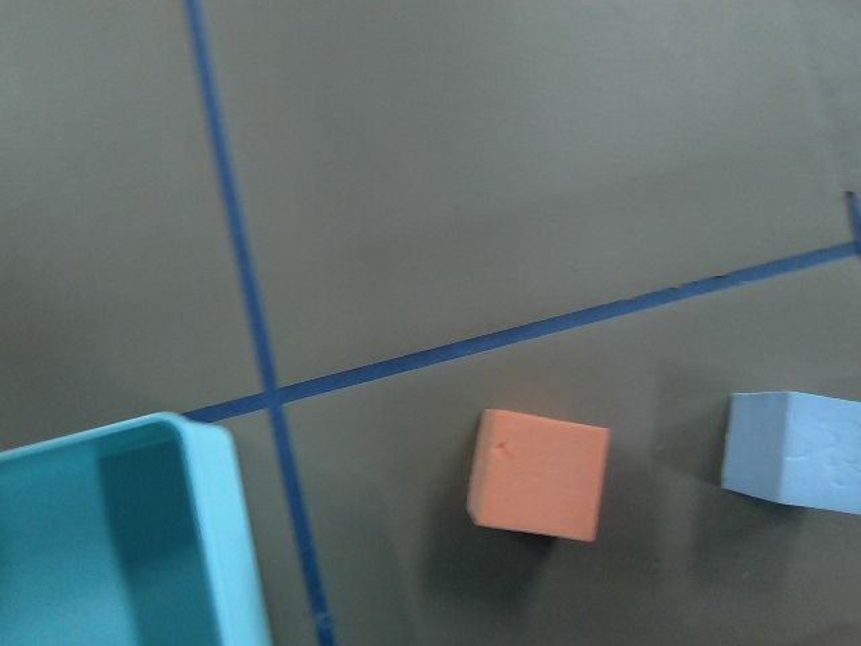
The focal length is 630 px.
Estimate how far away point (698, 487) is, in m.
0.397
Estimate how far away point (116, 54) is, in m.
0.408
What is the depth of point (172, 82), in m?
0.408
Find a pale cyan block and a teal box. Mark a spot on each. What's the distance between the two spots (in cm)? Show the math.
Pale cyan block: at (794, 443), depth ~ 34.2 cm
Teal box: at (127, 551), depth ~ 37.3 cm
Offset across the image ~ 38.7 cm
Depth offset = 37.3 - 34.2 = 3.1 cm
Total distance = sqrt(offset across the image**2 + depth offset**2) = sqrt(38.7**2 + 3.1**2) = 38.8 cm
